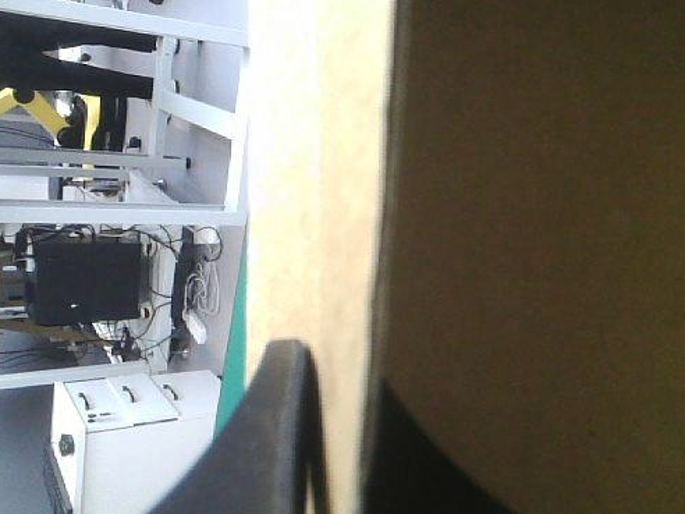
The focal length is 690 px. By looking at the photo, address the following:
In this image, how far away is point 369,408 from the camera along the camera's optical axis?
9.3 cm

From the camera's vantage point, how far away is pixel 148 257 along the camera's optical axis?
259.7 centimetres

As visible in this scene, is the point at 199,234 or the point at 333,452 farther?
the point at 199,234

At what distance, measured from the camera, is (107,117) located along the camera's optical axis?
116.02 inches

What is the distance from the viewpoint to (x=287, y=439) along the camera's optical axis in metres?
0.09

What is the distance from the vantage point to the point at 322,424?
98mm

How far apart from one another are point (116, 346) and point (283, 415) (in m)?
2.88

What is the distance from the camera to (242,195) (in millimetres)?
2071

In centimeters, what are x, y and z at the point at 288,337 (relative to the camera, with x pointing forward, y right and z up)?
(12.4, -1.0, -1.4)

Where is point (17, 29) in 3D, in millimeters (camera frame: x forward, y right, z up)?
(2285, -1112, 778)

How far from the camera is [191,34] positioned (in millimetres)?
1852

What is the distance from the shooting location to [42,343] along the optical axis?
113.97 inches

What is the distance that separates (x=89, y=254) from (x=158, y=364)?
1.602 ft

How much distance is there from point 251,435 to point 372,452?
1.5 cm

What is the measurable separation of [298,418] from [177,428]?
2139 mm

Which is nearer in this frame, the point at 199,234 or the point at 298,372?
the point at 298,372

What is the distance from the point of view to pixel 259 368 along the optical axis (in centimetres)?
10.6

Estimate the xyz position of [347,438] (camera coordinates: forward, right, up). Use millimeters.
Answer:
(88, 1, -23)

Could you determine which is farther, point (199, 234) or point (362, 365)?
point (199, 234)
